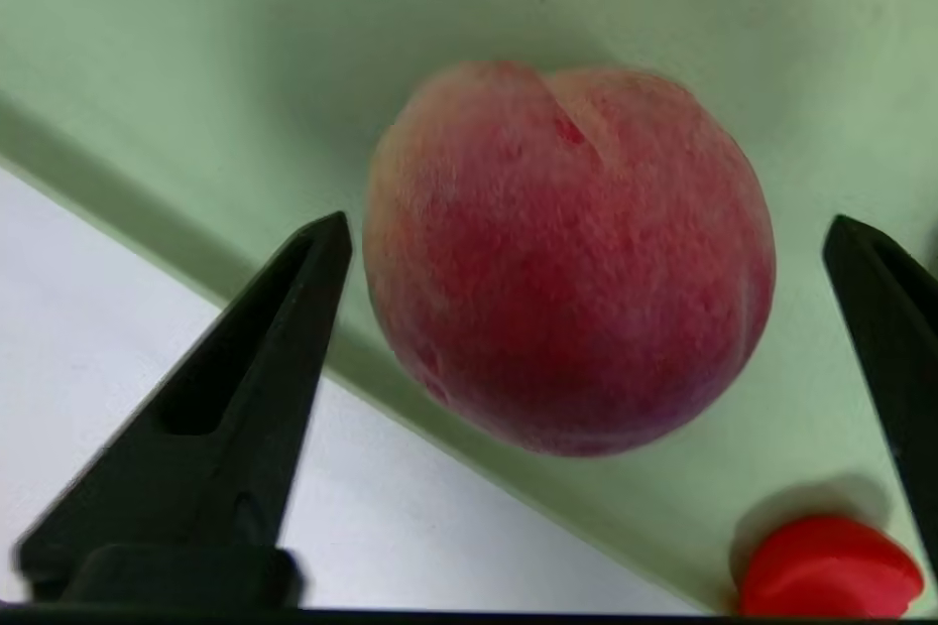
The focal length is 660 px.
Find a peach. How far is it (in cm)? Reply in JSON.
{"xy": [570, 245], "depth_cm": 8.1}
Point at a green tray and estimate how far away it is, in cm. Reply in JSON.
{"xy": [176, 51], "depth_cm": 13.9}
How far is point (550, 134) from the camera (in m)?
0.087
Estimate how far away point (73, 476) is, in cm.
18.3
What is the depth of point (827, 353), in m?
0.173
